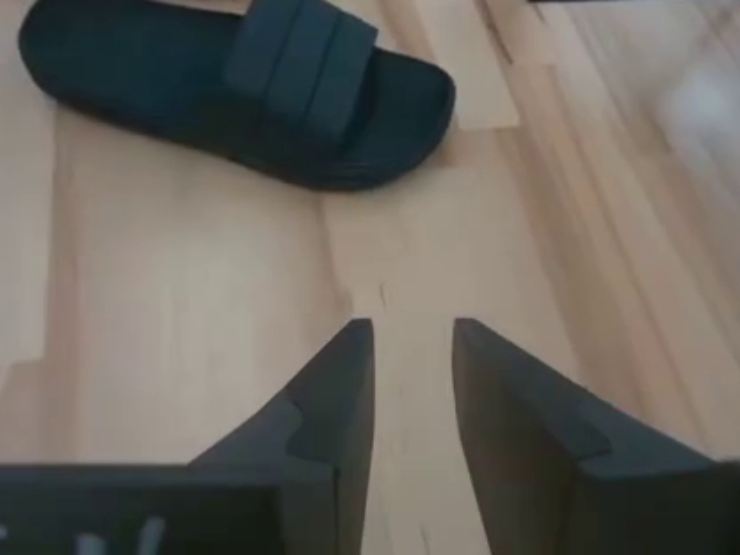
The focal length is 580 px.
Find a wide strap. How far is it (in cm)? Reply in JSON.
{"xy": [296, 64], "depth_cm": 28.7}
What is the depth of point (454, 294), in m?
0.298
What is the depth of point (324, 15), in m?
0.305
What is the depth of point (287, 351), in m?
0.273
